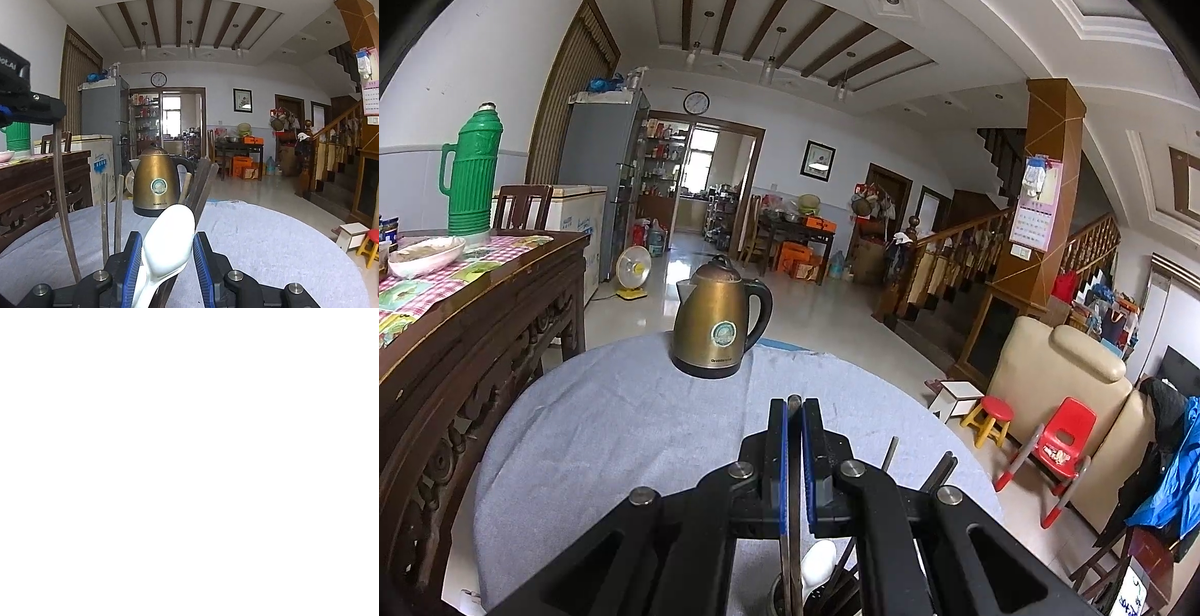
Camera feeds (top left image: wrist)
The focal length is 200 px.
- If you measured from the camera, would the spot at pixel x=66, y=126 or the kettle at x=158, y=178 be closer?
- The kettle at x=158, y=178.
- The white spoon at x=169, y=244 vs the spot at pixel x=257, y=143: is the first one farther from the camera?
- No.
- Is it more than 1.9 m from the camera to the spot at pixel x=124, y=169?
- Yes.
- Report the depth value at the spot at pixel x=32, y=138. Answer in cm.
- 156.8 cm.
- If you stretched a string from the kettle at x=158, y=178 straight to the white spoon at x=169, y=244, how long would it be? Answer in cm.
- 48.7 cm.
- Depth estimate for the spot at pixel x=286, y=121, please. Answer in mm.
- 4771 mm.
